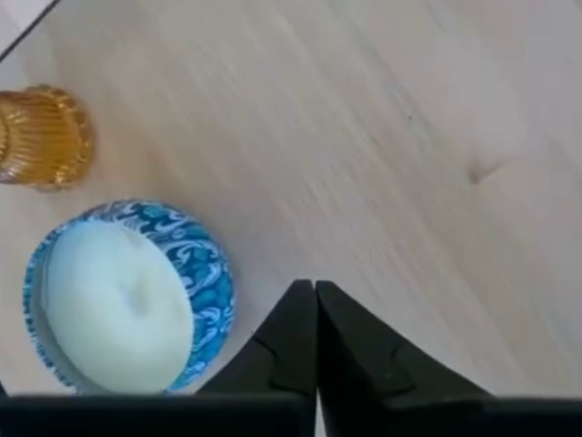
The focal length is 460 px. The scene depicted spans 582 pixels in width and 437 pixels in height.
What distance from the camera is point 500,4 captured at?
259 millimetres

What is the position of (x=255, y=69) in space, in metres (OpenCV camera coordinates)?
(-0.012, -0.048, 0.147)

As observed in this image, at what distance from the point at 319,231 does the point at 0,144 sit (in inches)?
3.97

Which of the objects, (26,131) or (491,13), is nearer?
(26,131)

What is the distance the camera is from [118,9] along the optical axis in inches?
6.11

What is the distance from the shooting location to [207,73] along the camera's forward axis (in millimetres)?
151

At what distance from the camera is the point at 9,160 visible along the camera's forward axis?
0.141 m

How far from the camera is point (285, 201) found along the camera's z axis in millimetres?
151

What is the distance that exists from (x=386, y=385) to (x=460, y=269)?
23.8 centimetres

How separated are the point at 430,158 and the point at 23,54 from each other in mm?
214

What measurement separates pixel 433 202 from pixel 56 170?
0.207 metres

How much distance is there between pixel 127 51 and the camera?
156mm

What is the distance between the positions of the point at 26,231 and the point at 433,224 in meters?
0.217

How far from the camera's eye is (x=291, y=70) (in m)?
0.145

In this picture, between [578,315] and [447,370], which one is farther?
[578,315]

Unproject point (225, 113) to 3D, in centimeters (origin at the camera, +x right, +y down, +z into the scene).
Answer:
(-2.2, -3.5, 15.1)

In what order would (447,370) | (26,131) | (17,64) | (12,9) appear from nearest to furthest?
(447,370) < (26,131) < (17,64) < (12,9)

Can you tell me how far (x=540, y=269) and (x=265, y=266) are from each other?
0.632 ft

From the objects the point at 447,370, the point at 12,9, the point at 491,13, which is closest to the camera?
the point at 447,370

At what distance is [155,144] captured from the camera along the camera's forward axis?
0.159 m

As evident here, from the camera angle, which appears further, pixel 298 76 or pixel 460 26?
pixel 460 26

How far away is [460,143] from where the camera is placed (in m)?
0.273

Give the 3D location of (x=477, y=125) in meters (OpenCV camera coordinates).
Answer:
(0.107, -0.053, 0.269)
